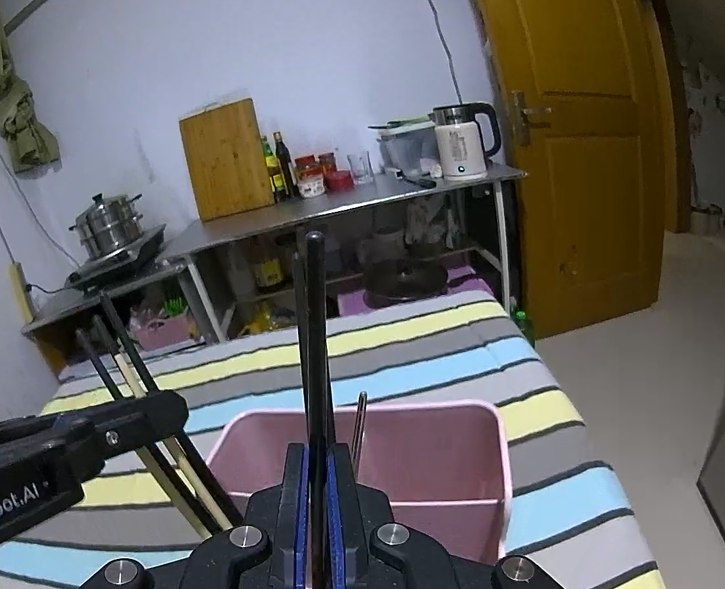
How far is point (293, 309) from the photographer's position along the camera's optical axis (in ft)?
5.452

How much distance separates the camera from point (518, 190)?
1.329 m

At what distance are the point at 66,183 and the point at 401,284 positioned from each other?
148.4cm

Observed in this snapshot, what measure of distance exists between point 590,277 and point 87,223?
1.953 meters

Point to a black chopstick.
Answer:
[314, 334]

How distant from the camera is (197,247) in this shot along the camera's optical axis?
1159 mm

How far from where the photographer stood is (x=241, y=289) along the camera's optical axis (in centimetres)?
152.1

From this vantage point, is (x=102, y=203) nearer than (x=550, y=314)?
Yes

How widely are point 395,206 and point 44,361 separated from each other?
1.513 metres

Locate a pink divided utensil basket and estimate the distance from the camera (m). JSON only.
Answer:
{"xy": [447, 440], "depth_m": 0.199}

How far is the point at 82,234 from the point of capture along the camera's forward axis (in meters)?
1.190

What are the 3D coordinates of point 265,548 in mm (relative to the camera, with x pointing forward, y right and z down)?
(68, -19, 51)

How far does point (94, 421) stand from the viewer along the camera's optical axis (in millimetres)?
111

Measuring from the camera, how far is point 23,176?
4.015 ft

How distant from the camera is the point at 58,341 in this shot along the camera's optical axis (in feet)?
4.075

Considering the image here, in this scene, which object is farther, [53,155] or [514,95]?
[53,155]

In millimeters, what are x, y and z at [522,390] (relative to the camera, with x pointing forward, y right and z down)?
(379, 164, 92)

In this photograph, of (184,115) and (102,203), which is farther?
(184,115)

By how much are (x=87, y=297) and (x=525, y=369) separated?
133.3 centimetres
